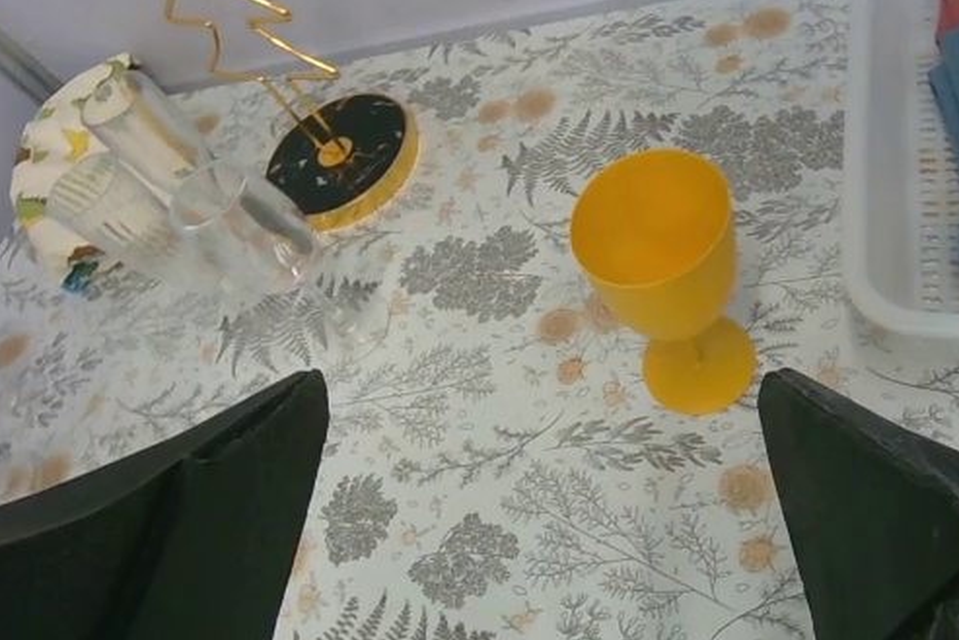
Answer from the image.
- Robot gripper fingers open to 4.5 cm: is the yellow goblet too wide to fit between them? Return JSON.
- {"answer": true}
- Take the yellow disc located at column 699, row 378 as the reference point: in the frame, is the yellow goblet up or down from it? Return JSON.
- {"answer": "up"}
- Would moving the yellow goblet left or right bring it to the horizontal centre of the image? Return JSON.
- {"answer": "left"}
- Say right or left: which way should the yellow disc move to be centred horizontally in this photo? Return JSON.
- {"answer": "left"}
